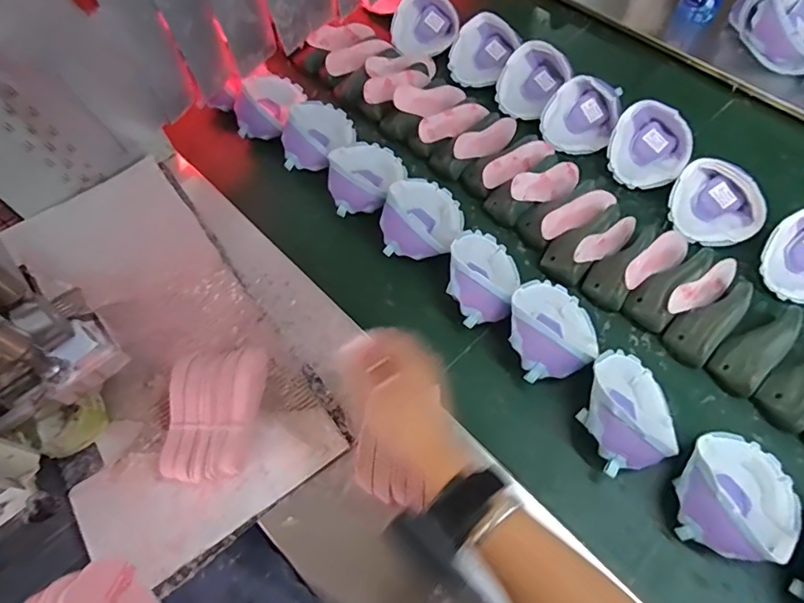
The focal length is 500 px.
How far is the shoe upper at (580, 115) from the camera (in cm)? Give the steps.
Edges: (541, 116), (619, 116)
Real size ≈ 12.9 cm
Size in pixels = 619 - 541 = 78 px
Depth = focal length · real size / size in pixels = 500 · 12.9 / 78 = 82.7 cm
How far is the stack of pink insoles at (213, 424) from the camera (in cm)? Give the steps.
Edges: (199, 352), (199, 483)
Real size ≈ 15.2 cm
Size in pixels = 483 - 352 = 131 px
Depth = focal length · real size / size in pixels = 500 · 15.2 / 131 = 58.0 cm
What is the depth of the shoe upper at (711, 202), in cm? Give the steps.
Edges: (667, 203), (766, 203)
Real size ≈ 14.6 cm
Size in pixels = 766 - 667 = 99 px
Depth = focal length · real size / size in pixels = 500 · 14.6 / 99 = 73.7 cm
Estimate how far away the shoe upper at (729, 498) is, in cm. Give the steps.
Edges: (733, 433), (733, 559)
Real size ≈ 13.7 cm
Size in pixels = 559 - 433 = 126 px
Depth = focal length · real size / size in pixels = 500 · 13.7 / 126 = 54.4 cm
